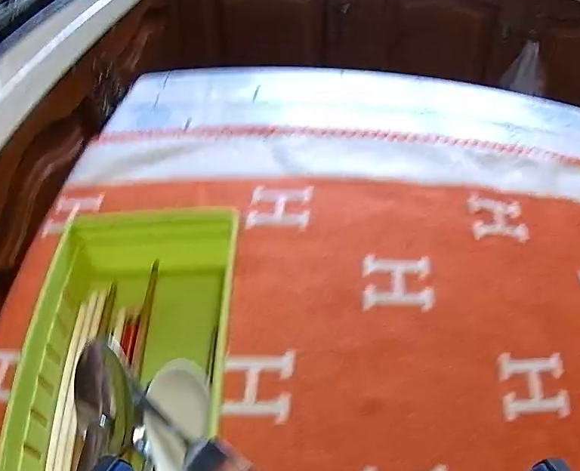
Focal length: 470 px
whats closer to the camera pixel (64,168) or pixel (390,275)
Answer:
Pixel (390,275).
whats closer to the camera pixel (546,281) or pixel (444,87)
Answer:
Pixel (546,281).
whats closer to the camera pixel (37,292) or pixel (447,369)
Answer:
Pixel (447,369).
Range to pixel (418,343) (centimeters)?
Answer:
27.5 centimeters.
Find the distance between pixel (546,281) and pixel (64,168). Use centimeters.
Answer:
51.8 centimeters.
